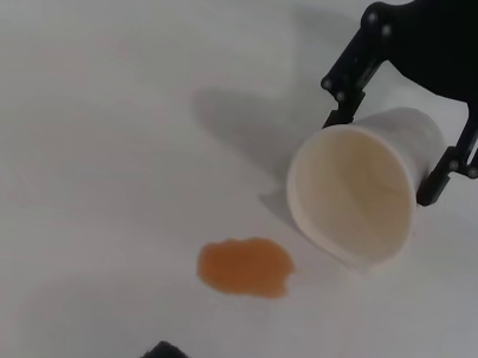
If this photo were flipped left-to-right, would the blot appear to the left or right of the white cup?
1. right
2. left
1. right
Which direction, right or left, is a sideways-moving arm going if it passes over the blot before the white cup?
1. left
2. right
2. right
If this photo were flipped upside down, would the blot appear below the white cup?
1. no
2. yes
1. no
